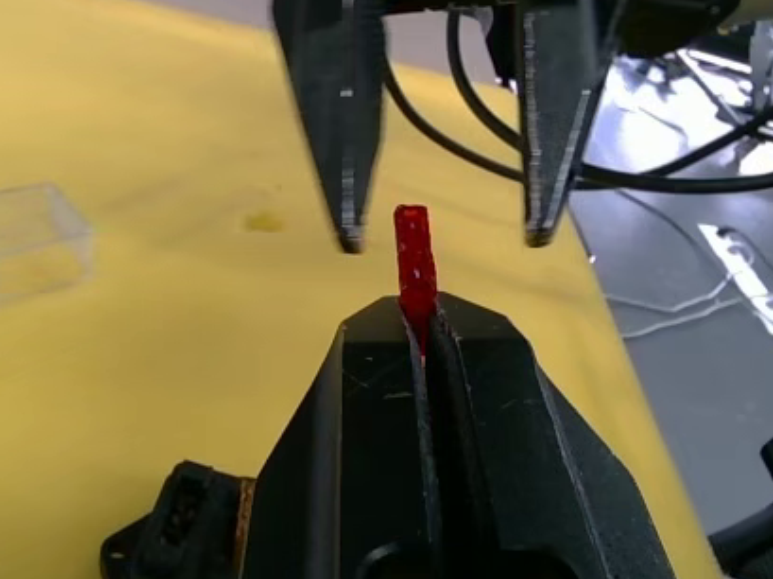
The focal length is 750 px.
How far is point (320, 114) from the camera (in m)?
0.111
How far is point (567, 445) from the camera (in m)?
0.069
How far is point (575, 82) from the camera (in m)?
0.104
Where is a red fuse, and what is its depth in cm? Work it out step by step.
Pixel: (412, 271)
Endpoints: (412, 204), (422, 351)
Size in the image = √((422 − 412)² + (351 − 204)²) = 147 px
Physical size ≈ 1.8 cm
Distance = focal length × physical size / size in the image = 750 × 1.8 / 147 = 9.2 cm
